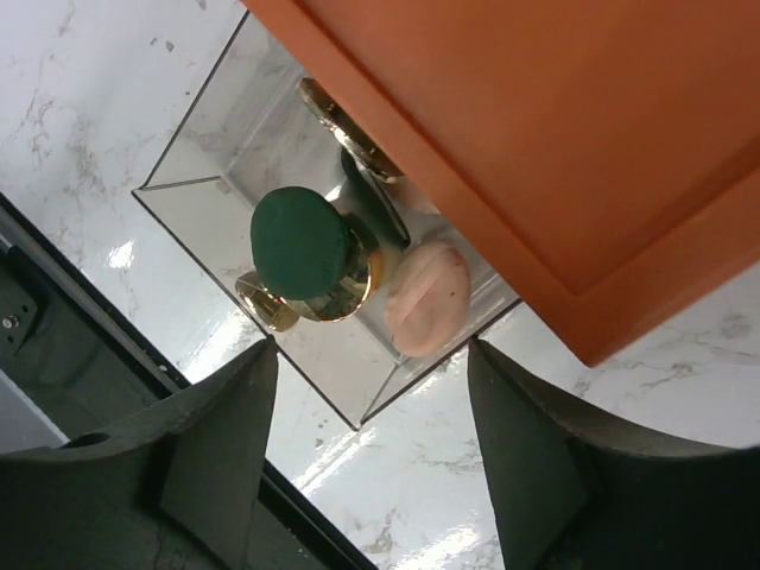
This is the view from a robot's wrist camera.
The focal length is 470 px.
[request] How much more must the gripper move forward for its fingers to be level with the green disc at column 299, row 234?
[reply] 7.2cm
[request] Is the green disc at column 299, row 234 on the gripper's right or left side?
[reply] left
